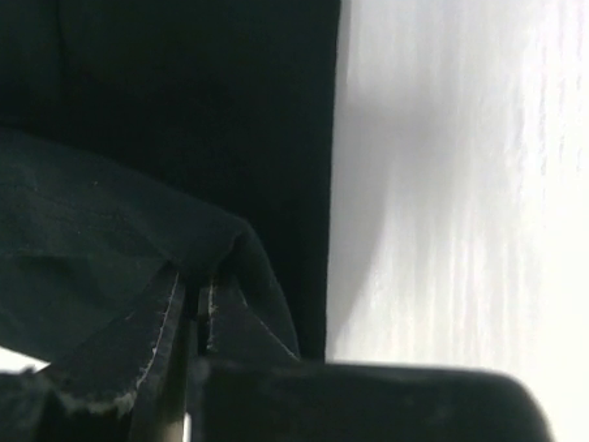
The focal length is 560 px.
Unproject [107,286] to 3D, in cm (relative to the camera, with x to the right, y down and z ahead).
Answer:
(-7.1, 2.5, 20.3)

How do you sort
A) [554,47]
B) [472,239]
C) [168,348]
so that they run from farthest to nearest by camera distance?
1. [472,239]
2. [554,47]
3. [168,348]

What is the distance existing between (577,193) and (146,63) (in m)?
0.15

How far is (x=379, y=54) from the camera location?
0.586ft

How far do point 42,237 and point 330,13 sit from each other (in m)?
0.12

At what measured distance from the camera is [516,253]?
186mm

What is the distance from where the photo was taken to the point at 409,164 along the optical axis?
187 mm

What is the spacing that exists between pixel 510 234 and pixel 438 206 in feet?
0.07

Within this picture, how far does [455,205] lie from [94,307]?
13.6 centimetres

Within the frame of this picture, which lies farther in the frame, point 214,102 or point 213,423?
point 214,102

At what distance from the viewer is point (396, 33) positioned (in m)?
0.17

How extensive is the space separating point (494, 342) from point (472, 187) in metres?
0.05

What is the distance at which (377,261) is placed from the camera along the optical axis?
20.0cm

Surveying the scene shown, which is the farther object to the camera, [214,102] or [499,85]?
[214,102]

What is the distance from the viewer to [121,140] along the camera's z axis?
0.21m

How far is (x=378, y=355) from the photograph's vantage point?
0.21m

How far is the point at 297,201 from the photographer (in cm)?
19.8

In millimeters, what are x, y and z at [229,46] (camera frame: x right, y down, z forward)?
(-22, -59, 187)

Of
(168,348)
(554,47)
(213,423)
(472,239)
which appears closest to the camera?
(213,423)

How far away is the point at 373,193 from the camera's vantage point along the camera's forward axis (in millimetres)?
193

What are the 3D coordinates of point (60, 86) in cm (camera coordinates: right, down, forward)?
(-9.3, -5.3, 21.0)

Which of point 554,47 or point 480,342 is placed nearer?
point 554,47

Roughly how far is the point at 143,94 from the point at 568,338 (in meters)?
0.16
